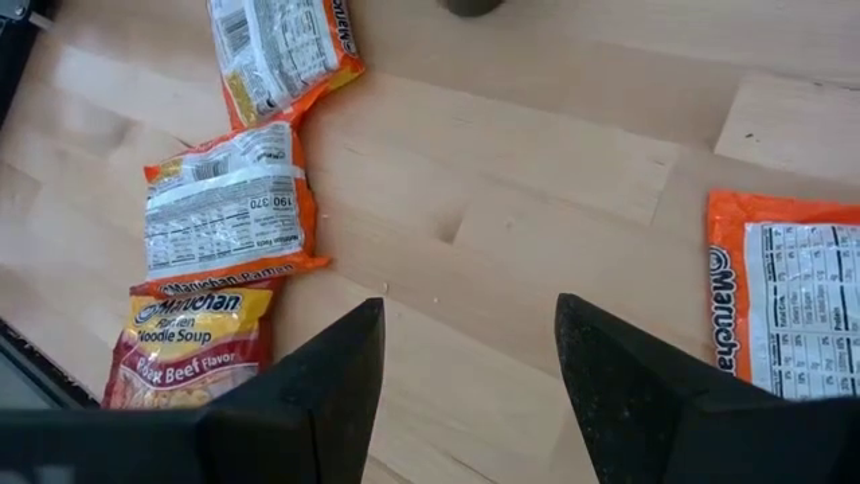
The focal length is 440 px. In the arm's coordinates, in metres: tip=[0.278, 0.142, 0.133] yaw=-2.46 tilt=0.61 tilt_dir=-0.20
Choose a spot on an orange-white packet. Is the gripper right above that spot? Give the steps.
Orange-white packet: at (784, 241)
Going straight down, the gripper lands at: (559, 296)
Gap right in the picture ≈ 0.105 m
Gap up in the picture ≈ 0.028 m
Picture right, in the arm's axes = (cos(yaw), sin(yaw)) = (cos(-2.46), sin(-2.46)) = (-0.777, -0.630)
Picture up, in the arm's axes = (-sin(yaw), cos(yaw)) = (0.630, -0.777)
Move = gap right * picture right + gap up * picture up = 0.105 * (-0.777, -0.630) + 0.028 * (0.630, -0.777) = (-0.064, -0.088) m
Target = tip + move = (0.278, 0.142) + (-0.064, -0.088) = (0.214, 0.054) m
Length of the move = sqrt((-0.064)^2 + (-0.088)^2) = 0.109 m
Lined up (within 0.02 m)? 0.109 >= 0.02, so no
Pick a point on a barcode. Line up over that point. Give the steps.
Barcode: at (234, 22)
Going straight down, the gripper lands at: (559, 296)
Gap right in the picture ≈ -0.218 m
Gap up in the picture ≈ 0.195 m
Picture right, in the arm's axes = (cos(yaw), sin(yaw)) = (cos(-2.46), sin(-2.46)) = (-0.777, -0.630)
Picture up, in the arm's axes = (-sin(yaw), cos(yaw)) = (0.630, -0.777)
Move = gap right * picture right + gap up * picture up = -0.218 * (-0.777, -0.630) + 0.195 * (0.630, -0.777) = (0.292, -0.014) m
Target = tip + move = (0.278, 0.142) + (0.292, -0.014) = (0.570, 0.128) m
Length of the move = sqrt(0.292^2 + (-0.014)^2) = 0.292 m
Lined up already (within 0.02 m)? 0.292 >= 0.02, so no
